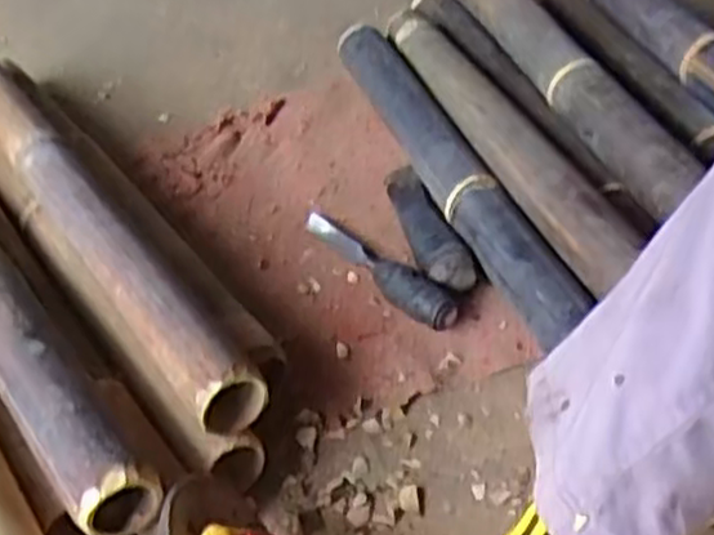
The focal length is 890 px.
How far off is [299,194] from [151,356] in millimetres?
307

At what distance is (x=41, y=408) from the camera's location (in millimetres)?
609

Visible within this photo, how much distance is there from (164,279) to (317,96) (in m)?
0.41

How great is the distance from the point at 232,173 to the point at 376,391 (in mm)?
340

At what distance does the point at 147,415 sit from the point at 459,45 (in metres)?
0.54

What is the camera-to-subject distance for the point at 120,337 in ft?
2.34

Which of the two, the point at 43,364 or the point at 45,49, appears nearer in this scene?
the point at 43,364

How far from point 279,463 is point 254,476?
1.35 inches

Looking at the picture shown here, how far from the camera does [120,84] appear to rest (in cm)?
113.2

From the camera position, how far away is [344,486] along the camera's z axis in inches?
26.78

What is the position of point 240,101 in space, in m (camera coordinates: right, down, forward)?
(-0.145, -0.207, 1.112)

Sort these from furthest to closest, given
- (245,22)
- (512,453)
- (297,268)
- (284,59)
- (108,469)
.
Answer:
(245,22), (284,59), (297,268), (512,453), (108,469)

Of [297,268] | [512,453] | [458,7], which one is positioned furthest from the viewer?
[458,7]

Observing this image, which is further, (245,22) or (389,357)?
(245,22)

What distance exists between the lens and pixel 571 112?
839mm

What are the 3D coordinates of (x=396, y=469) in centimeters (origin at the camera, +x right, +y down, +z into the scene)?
(3.0, 15.5, 68.5)

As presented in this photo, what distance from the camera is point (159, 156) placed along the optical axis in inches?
39.48

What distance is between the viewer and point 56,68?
119.3 cm

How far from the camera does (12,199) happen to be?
88.8cm

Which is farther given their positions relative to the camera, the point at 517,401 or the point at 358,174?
the point at 358,174

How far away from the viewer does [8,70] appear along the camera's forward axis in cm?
105.5

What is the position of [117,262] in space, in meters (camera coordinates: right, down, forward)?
(-0.191, -0.004, 0.713)

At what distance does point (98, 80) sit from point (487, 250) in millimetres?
627
